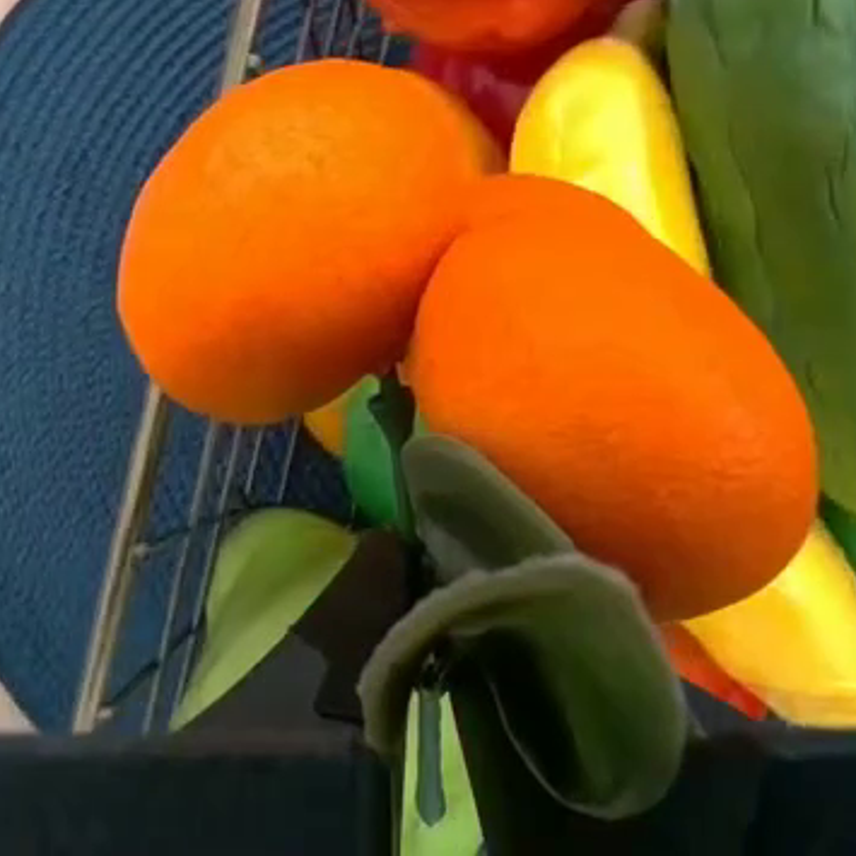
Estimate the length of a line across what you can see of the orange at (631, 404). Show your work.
Actual size ~ 6.0 cm
Opposite edges: (447, 250), (800, 546)
Size in the image = sqrt((800 - 447)**2 + (546 - 250)**2) = 461 px
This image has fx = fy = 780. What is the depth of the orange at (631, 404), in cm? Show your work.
Distance from the camera = focal length * actual size / size in the image = 780 * 6.0 / 461 = 10.2 cm
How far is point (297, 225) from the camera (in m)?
0.113
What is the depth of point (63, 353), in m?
0.248
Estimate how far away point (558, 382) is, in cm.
9.5
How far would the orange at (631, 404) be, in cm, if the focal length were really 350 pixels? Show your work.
Distance from the camera = focal length * actual size / size in the image = 350 * 6.0 / 461 = 4.6 cm
